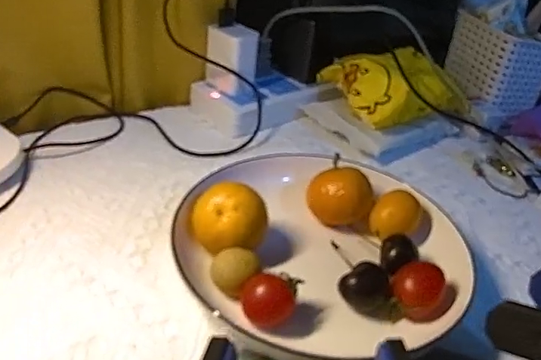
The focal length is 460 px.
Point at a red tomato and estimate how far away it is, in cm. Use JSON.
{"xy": [269, 296], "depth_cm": 22.3}
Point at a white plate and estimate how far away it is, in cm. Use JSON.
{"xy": [324, 334], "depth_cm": 23.8}
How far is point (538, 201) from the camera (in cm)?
38.9
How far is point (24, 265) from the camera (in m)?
0.244
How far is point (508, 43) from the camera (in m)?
0.425
